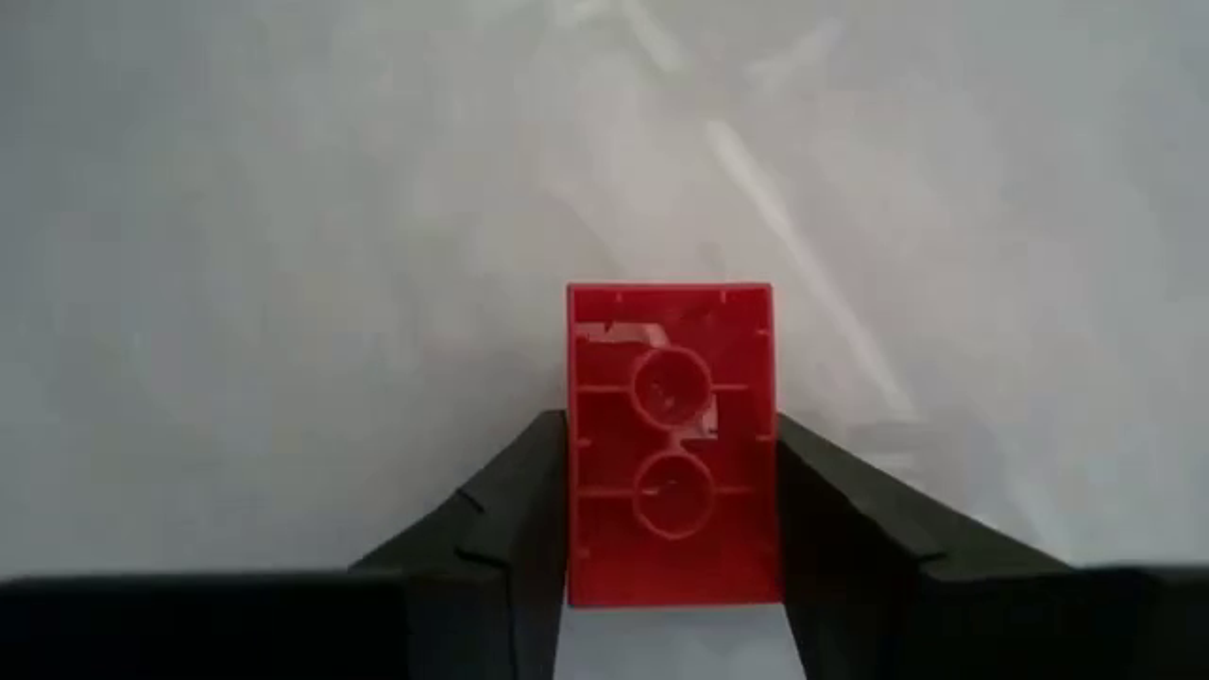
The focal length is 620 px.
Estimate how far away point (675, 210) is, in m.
0.124
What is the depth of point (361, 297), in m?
0.127
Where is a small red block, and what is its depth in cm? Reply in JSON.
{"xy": [671, 444], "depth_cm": 9.5}
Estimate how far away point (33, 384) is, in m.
0.131
